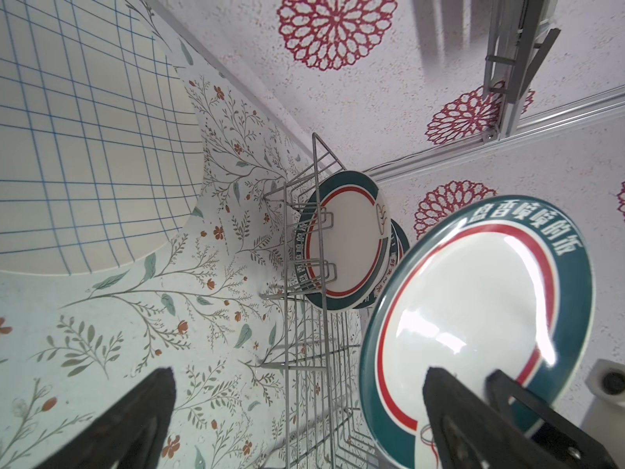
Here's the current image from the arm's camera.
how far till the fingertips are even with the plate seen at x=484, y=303 0.094 meters
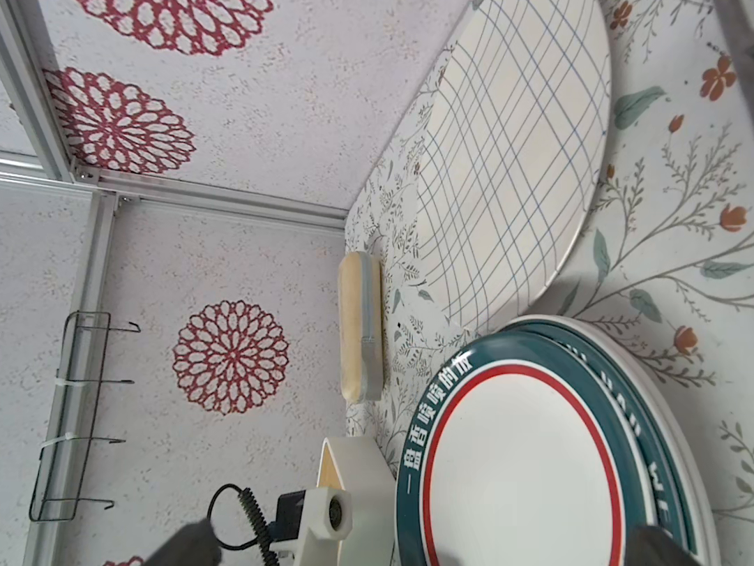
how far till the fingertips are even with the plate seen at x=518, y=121 0.302 meters
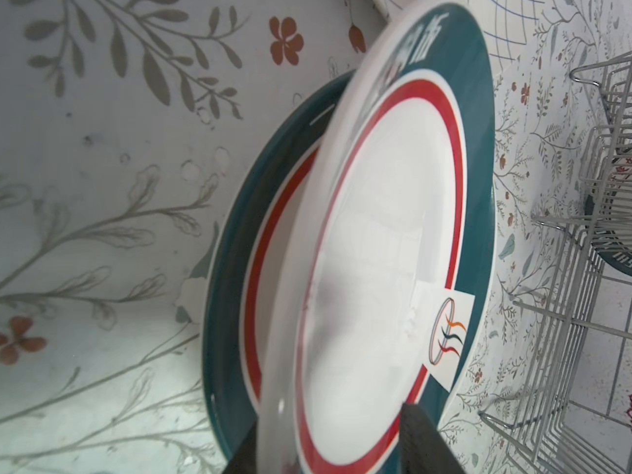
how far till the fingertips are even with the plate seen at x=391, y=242 0.068 meters
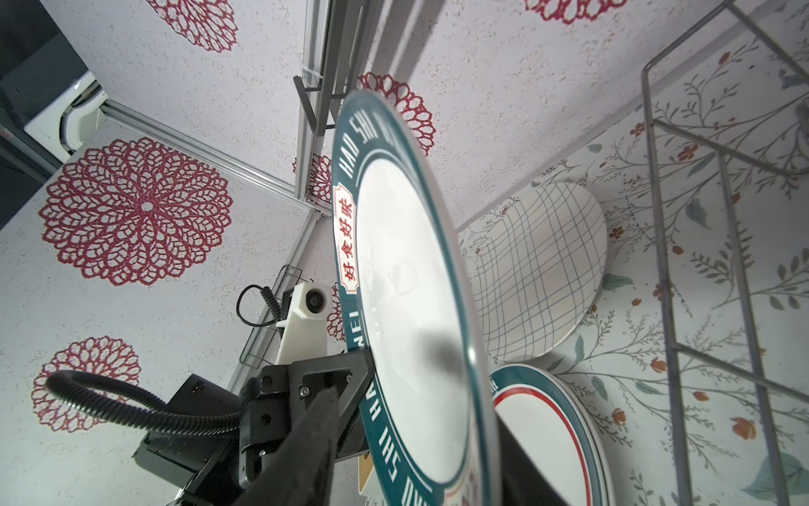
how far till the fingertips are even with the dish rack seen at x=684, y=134 0.258 meters
